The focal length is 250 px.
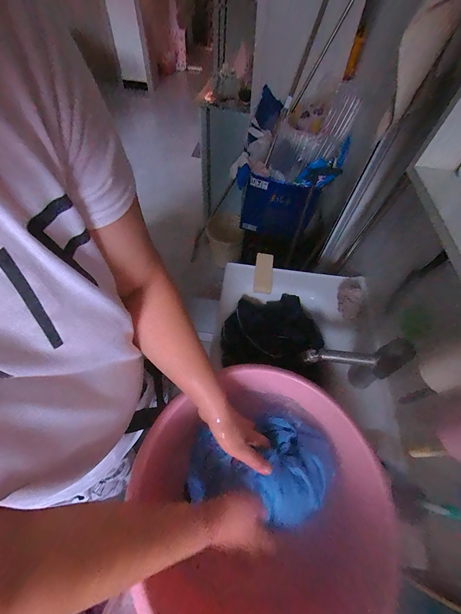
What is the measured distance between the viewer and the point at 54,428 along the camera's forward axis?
0.23m

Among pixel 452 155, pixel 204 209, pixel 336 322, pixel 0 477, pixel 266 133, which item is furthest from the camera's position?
pixel 204 209

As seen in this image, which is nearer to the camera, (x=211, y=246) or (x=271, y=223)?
(x=271, y=223)

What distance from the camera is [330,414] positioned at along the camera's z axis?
0.42 metres

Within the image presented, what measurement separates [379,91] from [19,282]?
84.8 centimetres

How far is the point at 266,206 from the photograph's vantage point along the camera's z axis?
1.08m

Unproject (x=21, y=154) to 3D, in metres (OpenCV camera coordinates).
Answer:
(-0.123, -0.090, 0.149)

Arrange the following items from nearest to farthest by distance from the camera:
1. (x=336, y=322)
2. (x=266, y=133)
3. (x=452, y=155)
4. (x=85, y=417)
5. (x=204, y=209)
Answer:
(x=85, y=417) → (x=452, y=155) → (x=336, y=322) → (x=266, y=133) → (x=204, y=209)

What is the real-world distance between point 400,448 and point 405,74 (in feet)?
2.29

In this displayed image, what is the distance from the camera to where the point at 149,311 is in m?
0.32

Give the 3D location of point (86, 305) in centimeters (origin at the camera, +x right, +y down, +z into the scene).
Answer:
(-12.3, -0.2, 21.7)

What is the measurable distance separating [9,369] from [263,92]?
1.33 metres

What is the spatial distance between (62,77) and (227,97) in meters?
1.33

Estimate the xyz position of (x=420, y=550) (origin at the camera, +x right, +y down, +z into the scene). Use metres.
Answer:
(0.298, 0.383, 0.396)

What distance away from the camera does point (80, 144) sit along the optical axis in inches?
6.90

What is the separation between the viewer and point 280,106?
0.98 meters

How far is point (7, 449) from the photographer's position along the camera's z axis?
0.637ft

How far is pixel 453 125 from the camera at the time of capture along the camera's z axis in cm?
32.5

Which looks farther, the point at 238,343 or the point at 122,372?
the point at 238,343

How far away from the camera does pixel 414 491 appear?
38.4 cm

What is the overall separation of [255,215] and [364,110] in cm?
51.8

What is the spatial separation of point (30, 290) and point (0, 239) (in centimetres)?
3.8

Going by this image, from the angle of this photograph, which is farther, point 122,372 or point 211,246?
point 211,246
